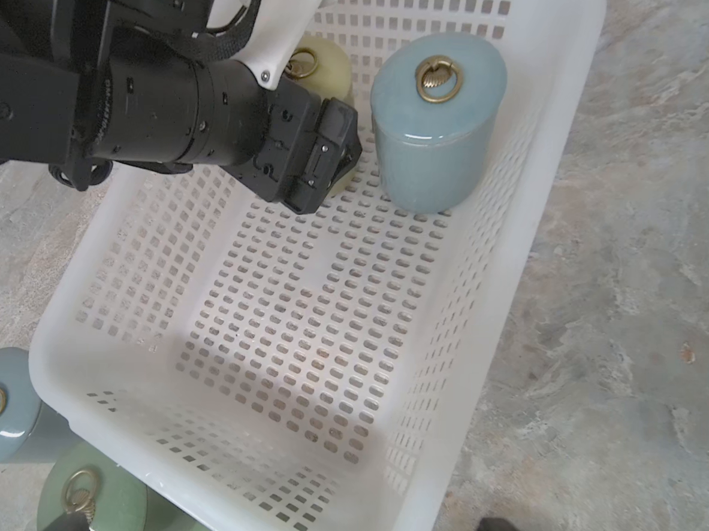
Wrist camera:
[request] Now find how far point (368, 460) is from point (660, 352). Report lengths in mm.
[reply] 200 millimetres.
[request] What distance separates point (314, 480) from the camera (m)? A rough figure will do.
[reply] 0.26 metres.
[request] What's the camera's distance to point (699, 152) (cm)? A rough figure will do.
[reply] 35 centimetres.
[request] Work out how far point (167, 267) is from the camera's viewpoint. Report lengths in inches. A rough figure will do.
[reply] 12 inches.
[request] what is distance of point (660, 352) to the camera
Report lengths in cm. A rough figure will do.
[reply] 30 centimetres.
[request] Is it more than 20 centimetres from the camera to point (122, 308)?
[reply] Yes.
